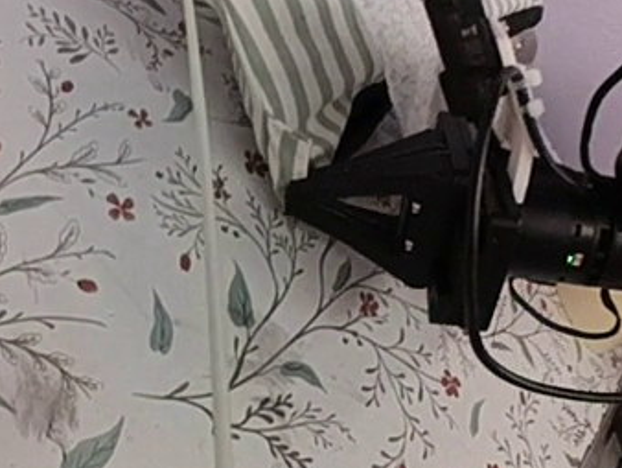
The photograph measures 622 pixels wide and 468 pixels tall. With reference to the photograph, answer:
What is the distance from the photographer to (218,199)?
0.294 meters

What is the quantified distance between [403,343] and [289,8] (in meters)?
0.187

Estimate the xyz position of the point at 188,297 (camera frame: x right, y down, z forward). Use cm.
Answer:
(-5.1, 2.6, 25.6)

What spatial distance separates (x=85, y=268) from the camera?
22.7 cm

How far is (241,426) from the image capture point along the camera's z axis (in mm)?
242

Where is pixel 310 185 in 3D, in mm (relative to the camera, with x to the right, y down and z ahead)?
(0, -23, 299)

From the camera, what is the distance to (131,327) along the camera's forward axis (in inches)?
9.02

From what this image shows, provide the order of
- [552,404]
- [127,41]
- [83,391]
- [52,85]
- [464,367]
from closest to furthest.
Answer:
[83,391] < [52,85] < [127,41] < [464,367] < [552,404]

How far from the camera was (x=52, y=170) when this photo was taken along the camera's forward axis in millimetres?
238

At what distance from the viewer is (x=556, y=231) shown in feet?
0.902

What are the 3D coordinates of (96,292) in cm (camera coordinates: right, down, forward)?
(-8.1, 2.2, 22.6)

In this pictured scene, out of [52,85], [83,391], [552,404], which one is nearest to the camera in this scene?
[83,391]

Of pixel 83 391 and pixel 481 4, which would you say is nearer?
pixel 83 391

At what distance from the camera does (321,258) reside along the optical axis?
0.327 metres

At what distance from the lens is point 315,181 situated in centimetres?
29.8

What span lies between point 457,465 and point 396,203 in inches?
5.82

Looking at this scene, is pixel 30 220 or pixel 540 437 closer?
pixel 30 220

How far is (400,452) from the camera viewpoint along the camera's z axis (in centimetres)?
29.9

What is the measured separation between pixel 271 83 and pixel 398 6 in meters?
0.090

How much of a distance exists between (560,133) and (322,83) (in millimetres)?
579

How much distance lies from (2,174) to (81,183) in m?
0.035

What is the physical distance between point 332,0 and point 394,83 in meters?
0.053
